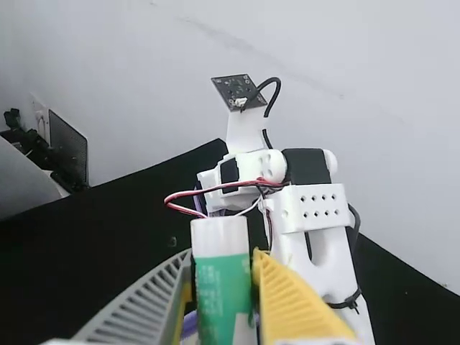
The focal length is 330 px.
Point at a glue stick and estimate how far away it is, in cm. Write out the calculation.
Location: (219, 237)
Endpoints: (196, 283), (250, 279)
Size in pixels = sqrt((250 - 196)**2 + (283 - 279)**2) = 54 px
True size ~ 1.9 cm
Distance from the camera = focal length * true size / size in pixels = 330 * 1.9 / 54 = 11.6 cm
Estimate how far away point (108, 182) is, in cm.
56.5
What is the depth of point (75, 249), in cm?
45.8
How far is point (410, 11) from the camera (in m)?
0.426
